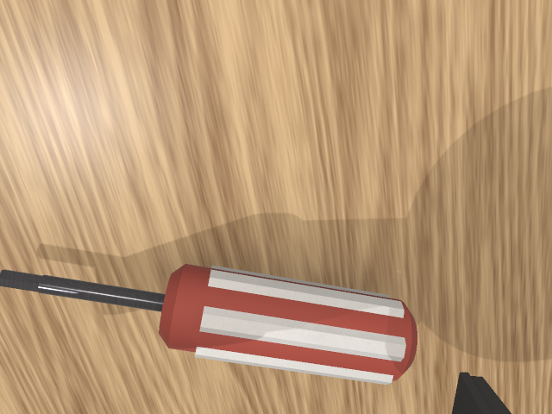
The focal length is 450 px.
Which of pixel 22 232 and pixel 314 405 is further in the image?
pixel 314 405

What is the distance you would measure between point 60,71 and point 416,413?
0.149 meters

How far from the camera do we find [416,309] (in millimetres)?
138

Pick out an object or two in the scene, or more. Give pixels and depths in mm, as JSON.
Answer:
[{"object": "screwdriver", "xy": [263, 320], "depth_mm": 111}]

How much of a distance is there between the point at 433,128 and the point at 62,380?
0.134m

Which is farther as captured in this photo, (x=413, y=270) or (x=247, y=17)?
(x=413, y=270)

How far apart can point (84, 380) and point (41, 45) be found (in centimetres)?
10.0

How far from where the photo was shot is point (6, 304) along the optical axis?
0.430 feet

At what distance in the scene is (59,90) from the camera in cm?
11.0

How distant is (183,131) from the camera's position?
0.377 ft

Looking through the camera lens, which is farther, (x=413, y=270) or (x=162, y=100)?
(x=413, y=270)

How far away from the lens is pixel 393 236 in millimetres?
128

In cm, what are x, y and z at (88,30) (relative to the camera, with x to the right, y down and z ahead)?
(-4.4, -4.1, 10.5)

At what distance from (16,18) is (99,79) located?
0.071 ft

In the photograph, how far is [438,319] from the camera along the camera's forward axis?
13.9cm

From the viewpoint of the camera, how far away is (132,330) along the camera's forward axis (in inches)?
5.36

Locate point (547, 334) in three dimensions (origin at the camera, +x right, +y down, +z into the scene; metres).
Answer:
(0.086, 0.040, 0.143)

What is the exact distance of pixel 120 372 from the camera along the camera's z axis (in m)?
0.142
